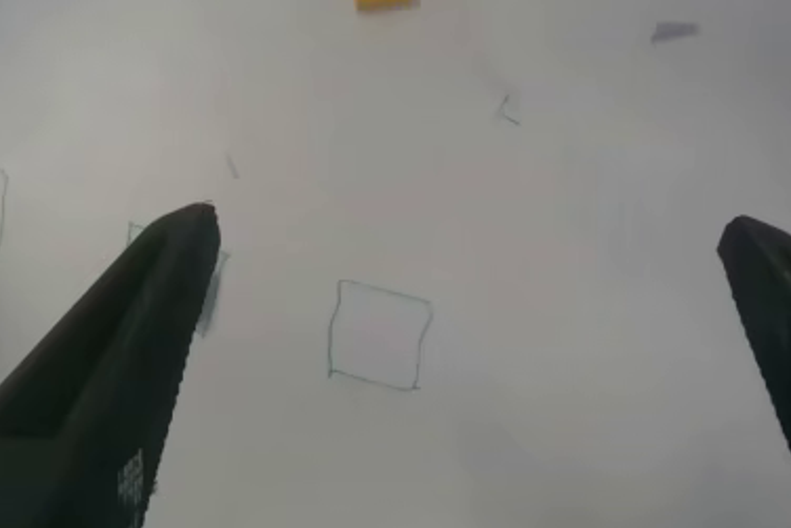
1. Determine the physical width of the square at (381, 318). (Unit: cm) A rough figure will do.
5 centimeters
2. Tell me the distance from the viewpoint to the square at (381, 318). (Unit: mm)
355 millimeters
